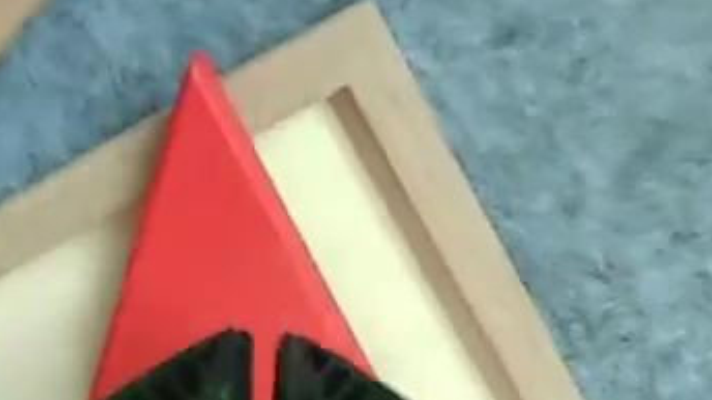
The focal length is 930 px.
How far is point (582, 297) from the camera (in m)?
0.16
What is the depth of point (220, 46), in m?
0.15
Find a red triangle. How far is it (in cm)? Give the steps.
Position in the image: (216, 247)
Endpoints: (132, 246), (337, 306)
Apparent span = sqrt((337 - 132)^2 + (306 - 246)^2) = 214 px
Physical span ≈ 3.3 cm
Distance from the camera = focal length * physical span / apparent span = 930 * 3.3 / 214 = 14.3 cm
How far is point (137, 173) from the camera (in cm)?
14.6
